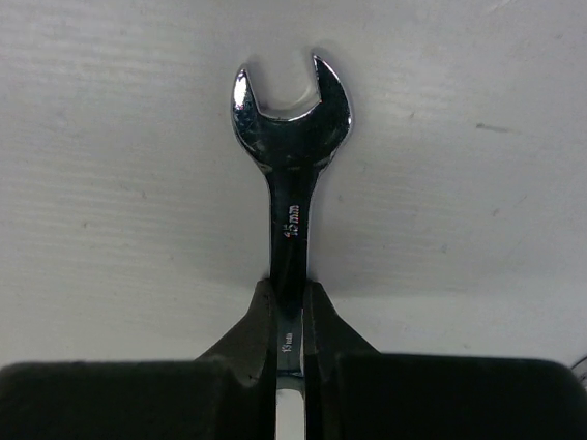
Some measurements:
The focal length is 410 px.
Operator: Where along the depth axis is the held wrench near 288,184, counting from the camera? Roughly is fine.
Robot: 5 in
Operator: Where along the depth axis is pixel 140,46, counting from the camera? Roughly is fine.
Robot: 4 in
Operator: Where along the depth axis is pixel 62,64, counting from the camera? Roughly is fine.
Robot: 4 in
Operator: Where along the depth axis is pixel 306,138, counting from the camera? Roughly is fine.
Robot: 4 in
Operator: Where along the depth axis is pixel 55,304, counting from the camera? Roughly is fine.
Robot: 6 in
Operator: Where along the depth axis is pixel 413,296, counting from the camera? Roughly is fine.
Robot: 6 in
